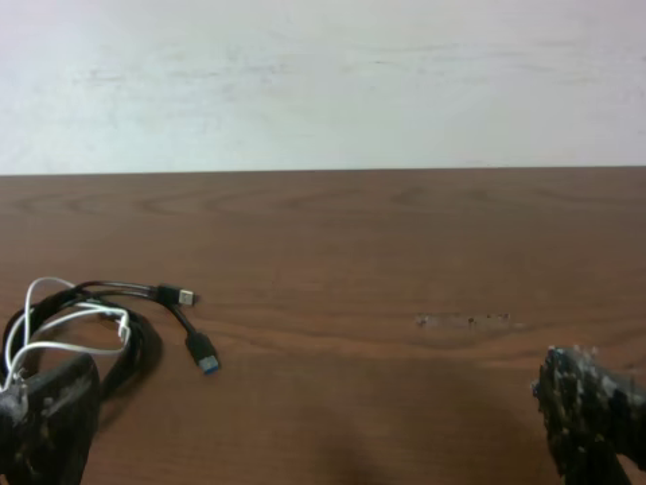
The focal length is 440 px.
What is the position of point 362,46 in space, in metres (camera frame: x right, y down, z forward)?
(0.048, -0.237, 0.526)

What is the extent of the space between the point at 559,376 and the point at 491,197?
0.451 m

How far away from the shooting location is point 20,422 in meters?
0.068

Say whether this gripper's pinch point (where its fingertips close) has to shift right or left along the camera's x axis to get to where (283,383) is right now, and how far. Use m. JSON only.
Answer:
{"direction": "left", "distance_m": 0.025}

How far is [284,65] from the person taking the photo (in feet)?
1.804

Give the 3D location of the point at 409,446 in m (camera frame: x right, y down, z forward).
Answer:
(0.051, 0.121, 0.260)

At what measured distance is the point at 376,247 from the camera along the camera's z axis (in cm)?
44.1

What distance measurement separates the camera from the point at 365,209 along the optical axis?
0.508 metres

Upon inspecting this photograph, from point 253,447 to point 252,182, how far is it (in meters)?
0.399

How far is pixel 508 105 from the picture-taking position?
1.776 ft

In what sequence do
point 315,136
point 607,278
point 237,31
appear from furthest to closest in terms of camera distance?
point 315,136, point 237,31, point 607,278

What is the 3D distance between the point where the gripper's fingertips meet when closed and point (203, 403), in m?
0.230

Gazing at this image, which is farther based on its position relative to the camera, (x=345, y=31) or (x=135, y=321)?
(x=345, y=31)

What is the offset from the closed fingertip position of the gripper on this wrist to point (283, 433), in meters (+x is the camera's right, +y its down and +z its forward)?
(-0.022, 0.085, 0.179)

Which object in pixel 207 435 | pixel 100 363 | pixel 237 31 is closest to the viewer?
pixel 207 435

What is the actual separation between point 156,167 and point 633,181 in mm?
631

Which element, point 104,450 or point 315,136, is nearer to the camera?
point 104,450

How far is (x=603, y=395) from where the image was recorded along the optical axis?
0.076 metres

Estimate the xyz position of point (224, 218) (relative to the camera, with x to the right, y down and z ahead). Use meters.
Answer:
(-0.118, -0.028, 0.518)

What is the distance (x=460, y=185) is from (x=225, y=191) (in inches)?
11.94

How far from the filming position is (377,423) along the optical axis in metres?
0.275

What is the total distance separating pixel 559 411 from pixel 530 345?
0.836ft

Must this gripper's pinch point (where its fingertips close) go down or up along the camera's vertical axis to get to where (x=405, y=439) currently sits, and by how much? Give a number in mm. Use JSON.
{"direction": "down", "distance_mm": 84}

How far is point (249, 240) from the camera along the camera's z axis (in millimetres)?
474

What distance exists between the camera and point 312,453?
26.1cm

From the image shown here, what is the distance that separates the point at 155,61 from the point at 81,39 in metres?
0.104

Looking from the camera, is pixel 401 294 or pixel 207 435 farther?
pixel 401 294
